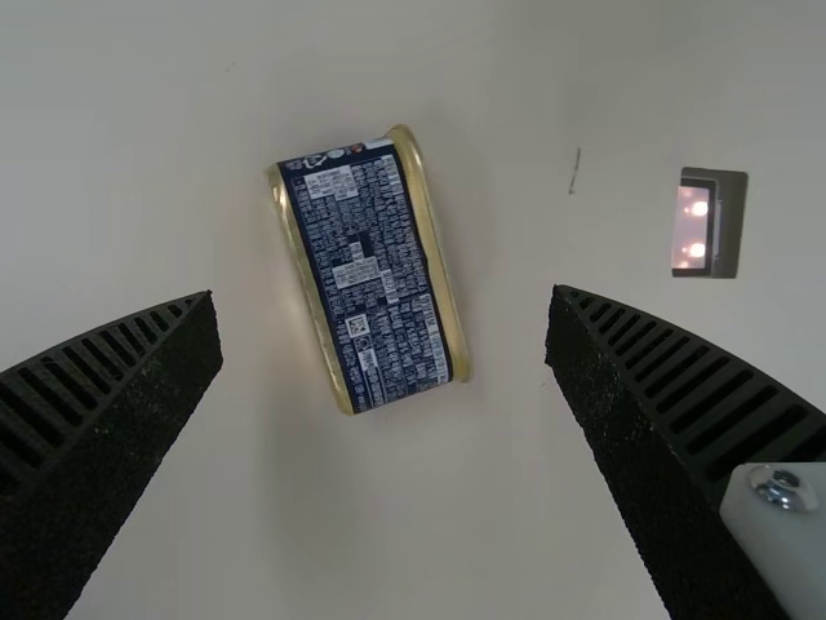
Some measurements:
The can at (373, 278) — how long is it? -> 9.0 centimetres.
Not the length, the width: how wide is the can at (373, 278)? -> 4.9 centimetres.
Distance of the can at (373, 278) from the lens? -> 17.5 centimetres.
